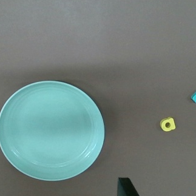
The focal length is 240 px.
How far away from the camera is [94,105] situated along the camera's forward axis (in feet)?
1.38

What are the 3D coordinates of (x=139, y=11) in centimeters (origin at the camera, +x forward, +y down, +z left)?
(41.4, -14.8, -7.0)

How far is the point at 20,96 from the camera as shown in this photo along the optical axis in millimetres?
413

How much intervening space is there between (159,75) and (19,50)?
257 mm

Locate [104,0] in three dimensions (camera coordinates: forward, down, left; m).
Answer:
(0.401, -0.166, -0.009)

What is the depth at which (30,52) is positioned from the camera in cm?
40.7

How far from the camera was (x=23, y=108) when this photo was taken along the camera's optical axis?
16.84 inches

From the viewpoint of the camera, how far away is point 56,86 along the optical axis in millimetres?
417

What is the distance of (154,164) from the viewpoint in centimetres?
49.4

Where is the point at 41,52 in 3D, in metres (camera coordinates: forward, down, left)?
(0.410, -0.081, 0.101)

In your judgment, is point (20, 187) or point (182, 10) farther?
point (20, 187)

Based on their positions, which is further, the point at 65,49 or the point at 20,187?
the point at 20,187

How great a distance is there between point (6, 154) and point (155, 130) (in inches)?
11.35

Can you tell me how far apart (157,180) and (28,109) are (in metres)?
0.30

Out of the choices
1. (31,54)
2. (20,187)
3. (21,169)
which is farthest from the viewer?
(20,187)

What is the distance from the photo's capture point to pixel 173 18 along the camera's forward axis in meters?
0.42

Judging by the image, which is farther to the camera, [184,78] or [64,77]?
[184,78]

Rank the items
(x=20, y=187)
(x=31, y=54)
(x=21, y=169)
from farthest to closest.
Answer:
(x=20, y=187) → (x=21, y=169) → (x=31, y=54)

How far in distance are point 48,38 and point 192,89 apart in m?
0.28

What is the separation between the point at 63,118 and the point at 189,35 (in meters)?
0.27

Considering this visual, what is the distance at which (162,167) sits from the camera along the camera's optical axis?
0.50 metres

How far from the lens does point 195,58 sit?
0.45 metres

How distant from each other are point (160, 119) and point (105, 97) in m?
0.12
